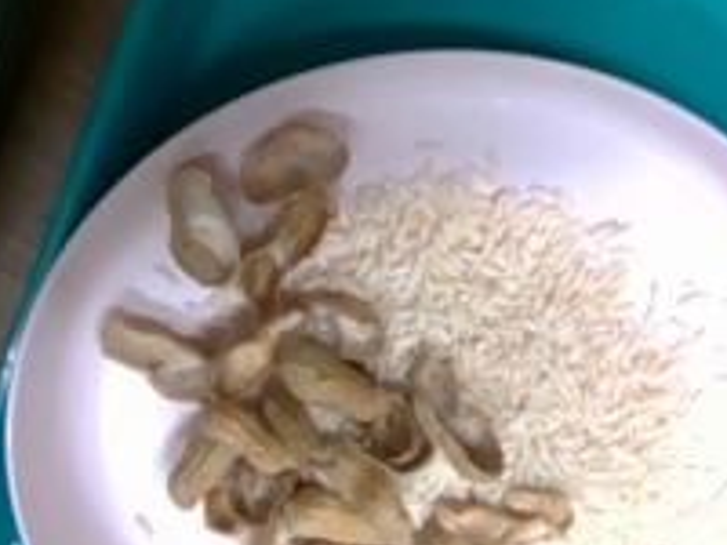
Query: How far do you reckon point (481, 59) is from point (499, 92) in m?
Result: 0.010 meters.
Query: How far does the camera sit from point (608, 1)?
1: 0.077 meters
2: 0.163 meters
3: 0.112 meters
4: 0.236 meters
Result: 4: 0.236 meters
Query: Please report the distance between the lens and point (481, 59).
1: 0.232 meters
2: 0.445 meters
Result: 1: 0.232 meters
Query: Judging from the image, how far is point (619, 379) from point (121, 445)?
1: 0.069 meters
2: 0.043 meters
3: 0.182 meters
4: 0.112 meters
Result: 4: 0.112 meters
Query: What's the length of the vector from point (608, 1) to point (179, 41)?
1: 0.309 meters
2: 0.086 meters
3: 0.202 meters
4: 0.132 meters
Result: 2: 0.086 meters
